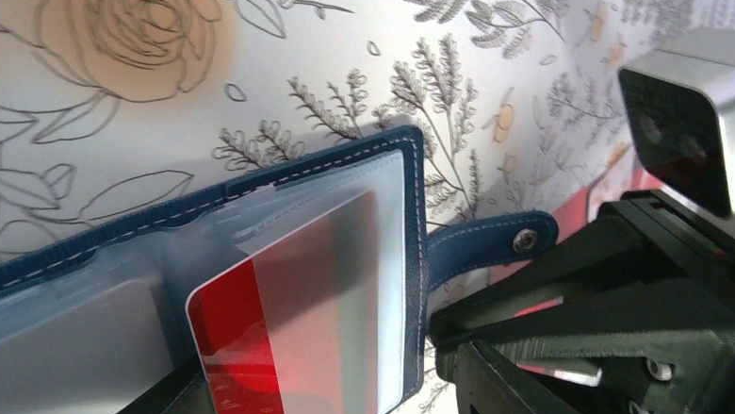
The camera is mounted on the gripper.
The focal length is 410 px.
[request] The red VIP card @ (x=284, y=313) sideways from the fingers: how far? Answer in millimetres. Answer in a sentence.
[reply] With respect to the gripper tips, the lateral displacement of the red VIP card @ (x=284, y=313) is 15 millimeters left.
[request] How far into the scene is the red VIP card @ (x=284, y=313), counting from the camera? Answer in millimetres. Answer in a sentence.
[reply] The camera's distance to the red VIP card @ (x=284, y=313) comes out to 90 millimeters.
